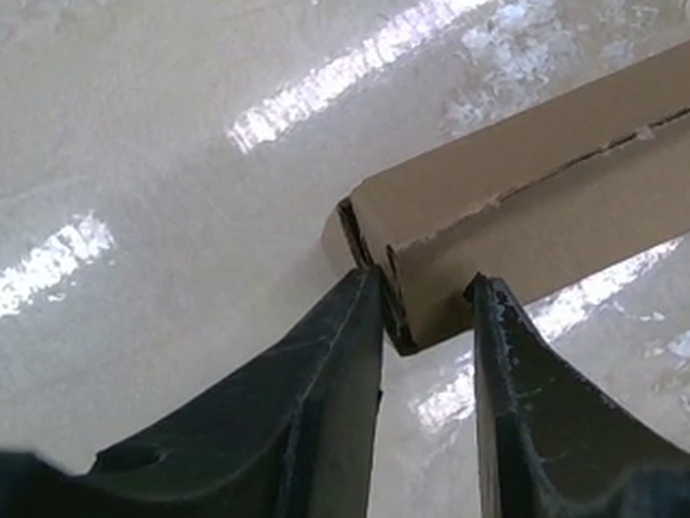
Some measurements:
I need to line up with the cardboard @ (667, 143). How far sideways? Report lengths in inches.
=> 1.8in to the right, more or less.
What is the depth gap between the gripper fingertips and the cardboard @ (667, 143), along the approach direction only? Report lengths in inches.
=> Looks like 1.2in.
